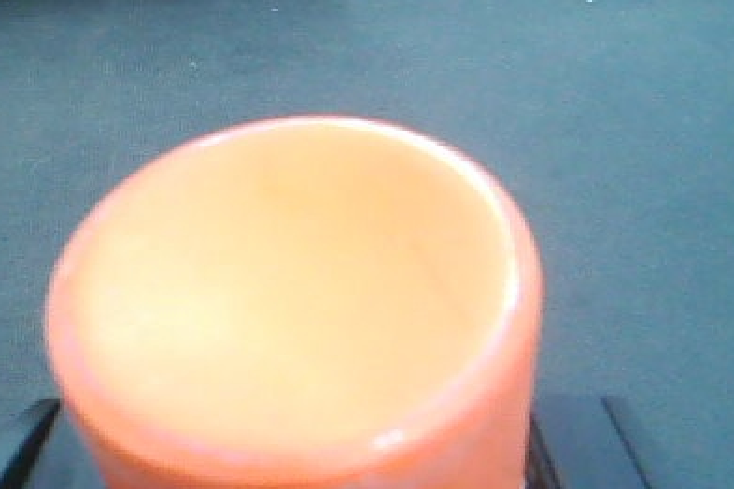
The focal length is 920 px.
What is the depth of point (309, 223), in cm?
9.7
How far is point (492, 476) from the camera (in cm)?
8.5
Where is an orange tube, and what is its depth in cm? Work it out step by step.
Position in the image: (303, 349)
Opposite edges: (62, 399), (531, 399)
Size in pixels = 531 - 62 = 469 px
Real size ~ 4.3 cm
Distance from the camera = focal length * real size / size in pixels = 920 * 4.3 / 469 = 8.4 cm
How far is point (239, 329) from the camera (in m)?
0.09
